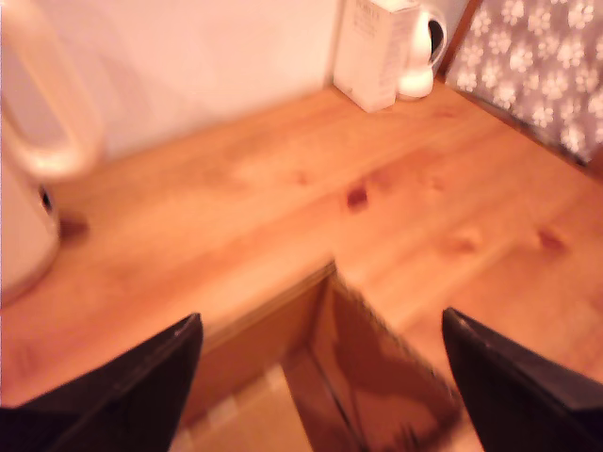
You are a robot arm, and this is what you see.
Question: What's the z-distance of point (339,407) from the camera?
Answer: 32.5cm

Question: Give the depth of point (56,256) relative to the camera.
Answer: 38.5cm

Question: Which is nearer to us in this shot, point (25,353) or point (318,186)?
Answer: point (25,353)

